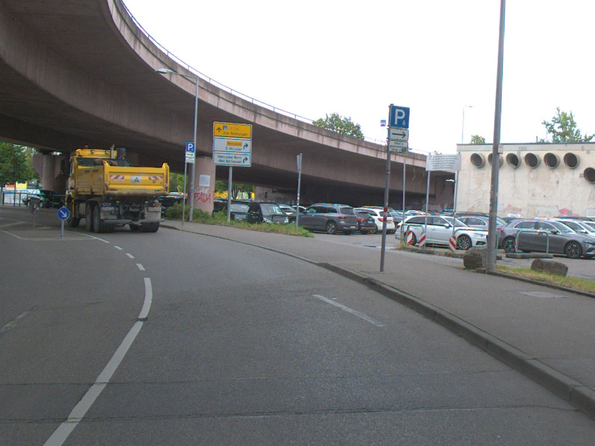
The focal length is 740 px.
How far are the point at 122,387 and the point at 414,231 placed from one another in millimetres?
28163

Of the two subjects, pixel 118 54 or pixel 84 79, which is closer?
pixel 118 54

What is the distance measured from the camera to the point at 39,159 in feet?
220

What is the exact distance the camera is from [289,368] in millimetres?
7097

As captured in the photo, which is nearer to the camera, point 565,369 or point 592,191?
point 565,369

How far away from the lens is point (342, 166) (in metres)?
70.8

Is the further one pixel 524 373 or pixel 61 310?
pixel 61 310

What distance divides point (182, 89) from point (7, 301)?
32.9 meters

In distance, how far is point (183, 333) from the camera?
895 centimetres

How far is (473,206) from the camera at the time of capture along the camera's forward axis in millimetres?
58158

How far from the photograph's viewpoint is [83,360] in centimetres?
748

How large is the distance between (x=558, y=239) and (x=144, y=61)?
21802mm

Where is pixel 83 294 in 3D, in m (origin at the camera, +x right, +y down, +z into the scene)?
(-3.55, 1.13, 12.60)

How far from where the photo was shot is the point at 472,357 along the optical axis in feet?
24.4

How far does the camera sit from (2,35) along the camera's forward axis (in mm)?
29766

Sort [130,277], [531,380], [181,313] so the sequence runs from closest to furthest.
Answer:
1. [531,380]
2. [181,313]
3. [130,277]

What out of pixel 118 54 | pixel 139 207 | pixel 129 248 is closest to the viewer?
pixel 129 248

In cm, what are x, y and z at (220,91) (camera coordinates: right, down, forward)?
(-500, -821, 4856)

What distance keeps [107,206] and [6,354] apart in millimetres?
21916

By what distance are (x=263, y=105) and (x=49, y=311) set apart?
44.5 metres

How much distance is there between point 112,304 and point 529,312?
6.13m

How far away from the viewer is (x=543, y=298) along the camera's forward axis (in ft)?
36.3

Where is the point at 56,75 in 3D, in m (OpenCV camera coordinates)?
(-11.86, -6.91, 37.15)
